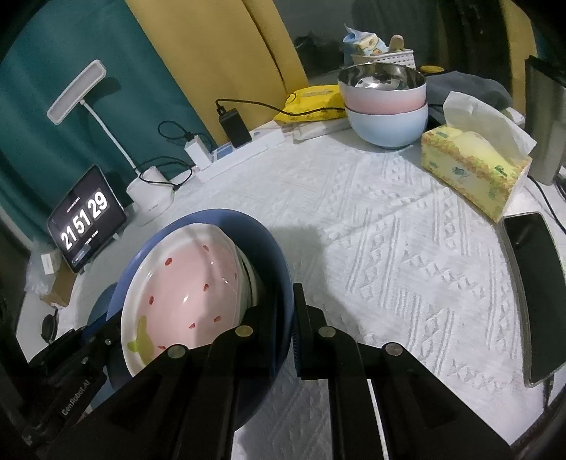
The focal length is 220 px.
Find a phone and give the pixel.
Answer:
(534,290)

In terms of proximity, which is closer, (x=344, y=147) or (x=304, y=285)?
(x=304, y=285)

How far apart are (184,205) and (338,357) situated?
0.383m

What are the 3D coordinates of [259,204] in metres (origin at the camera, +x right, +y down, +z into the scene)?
(-0.029, -0.036, 0.294)

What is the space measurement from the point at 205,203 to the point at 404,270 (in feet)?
1.010

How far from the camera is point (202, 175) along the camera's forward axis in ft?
1.282

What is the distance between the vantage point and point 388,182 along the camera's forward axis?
228 millimetres

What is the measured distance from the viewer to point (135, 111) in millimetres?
330

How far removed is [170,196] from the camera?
1.353ft

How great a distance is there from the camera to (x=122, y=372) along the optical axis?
10.5cm

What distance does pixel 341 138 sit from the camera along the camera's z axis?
0.322 m

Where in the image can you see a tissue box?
(474, 170)

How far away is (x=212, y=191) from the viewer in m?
0.366

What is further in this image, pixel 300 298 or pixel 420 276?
pixel 420 276

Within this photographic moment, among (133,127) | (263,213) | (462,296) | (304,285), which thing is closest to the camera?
(462,296)

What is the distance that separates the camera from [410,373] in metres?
0.051

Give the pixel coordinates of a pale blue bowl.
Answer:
(387, 128)

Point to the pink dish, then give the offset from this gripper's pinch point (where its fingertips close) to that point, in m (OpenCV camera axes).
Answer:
(184, 294), offset (-0.084, 0.018, 0.040)

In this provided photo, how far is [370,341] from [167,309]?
0.168 m

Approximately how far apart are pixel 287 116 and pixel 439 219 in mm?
299

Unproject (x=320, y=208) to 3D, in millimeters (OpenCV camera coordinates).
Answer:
(46, -25, 246)
